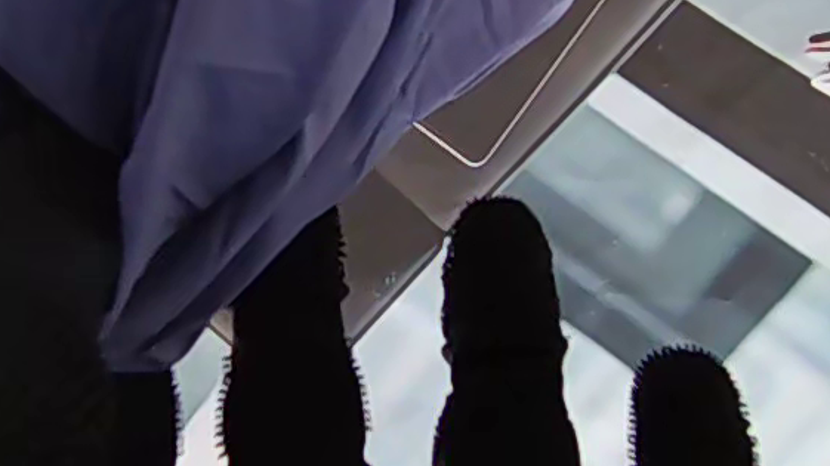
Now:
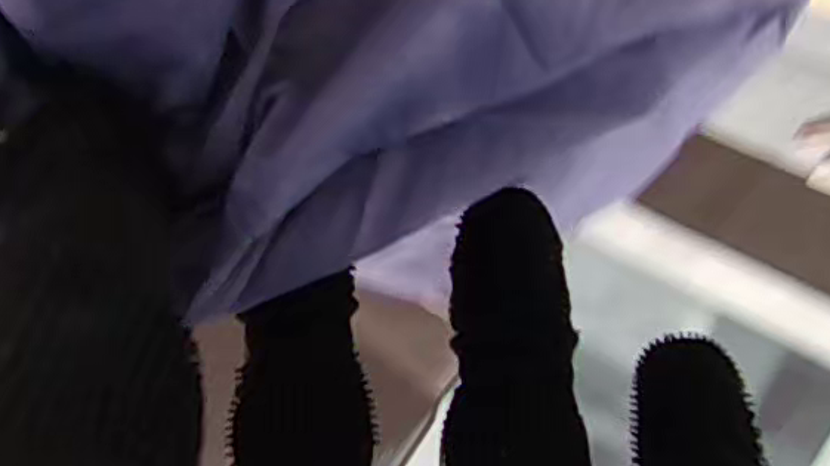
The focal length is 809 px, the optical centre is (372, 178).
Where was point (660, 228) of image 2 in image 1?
[663, 113]
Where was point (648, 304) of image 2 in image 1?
[646, 172]
